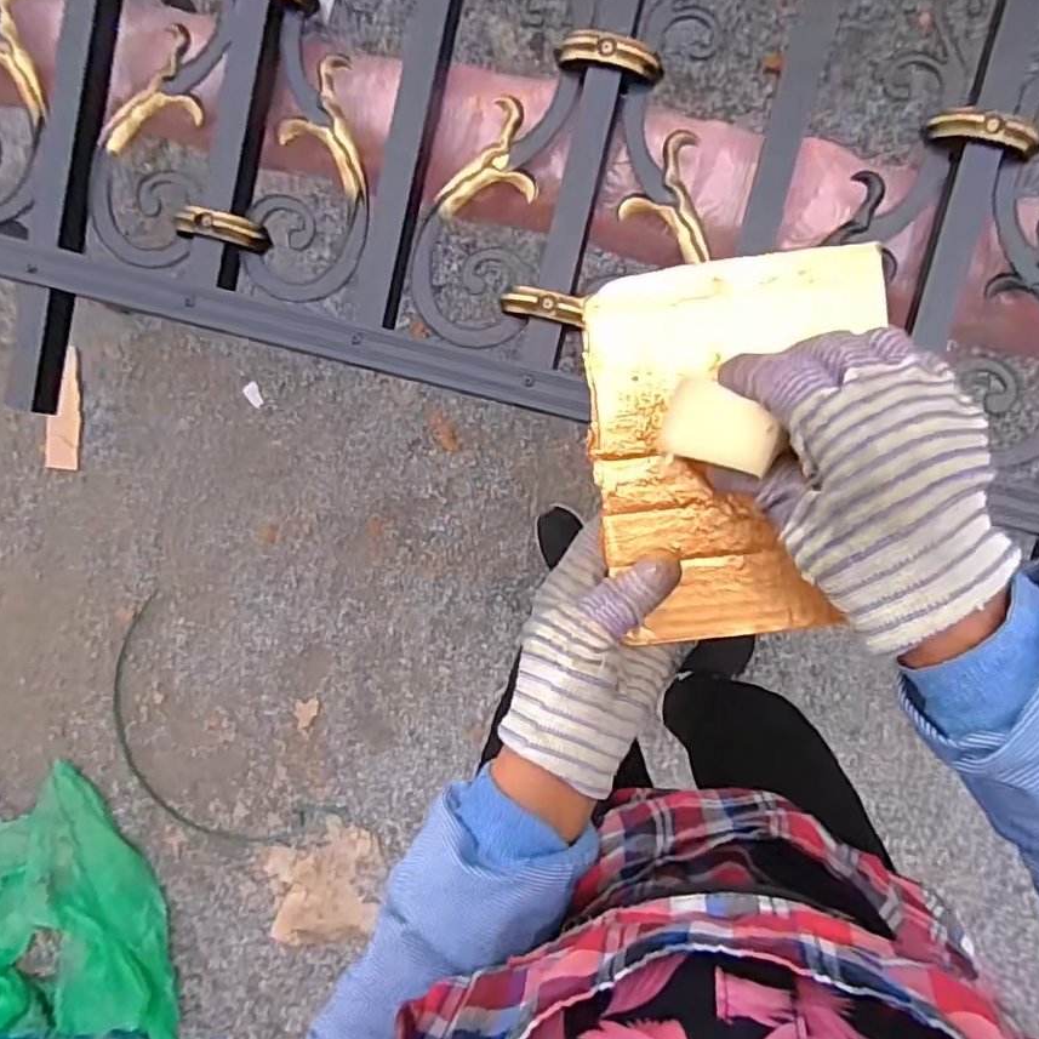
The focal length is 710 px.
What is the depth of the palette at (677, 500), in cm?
32.9
